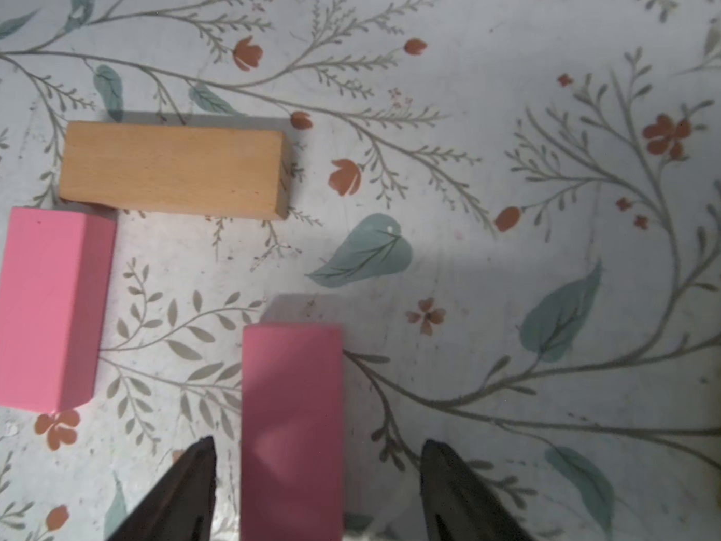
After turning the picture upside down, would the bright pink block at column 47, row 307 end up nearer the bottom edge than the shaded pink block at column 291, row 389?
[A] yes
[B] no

[A]

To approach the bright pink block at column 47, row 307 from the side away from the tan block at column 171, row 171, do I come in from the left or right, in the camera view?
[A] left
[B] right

[A]

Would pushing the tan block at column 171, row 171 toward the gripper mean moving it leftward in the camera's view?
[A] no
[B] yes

[A]

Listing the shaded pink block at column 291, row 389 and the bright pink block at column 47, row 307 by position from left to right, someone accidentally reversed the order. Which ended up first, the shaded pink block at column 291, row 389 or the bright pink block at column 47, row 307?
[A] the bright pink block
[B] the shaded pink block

[B]

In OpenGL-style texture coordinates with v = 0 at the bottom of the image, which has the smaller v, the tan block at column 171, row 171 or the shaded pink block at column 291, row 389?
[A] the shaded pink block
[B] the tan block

[A]

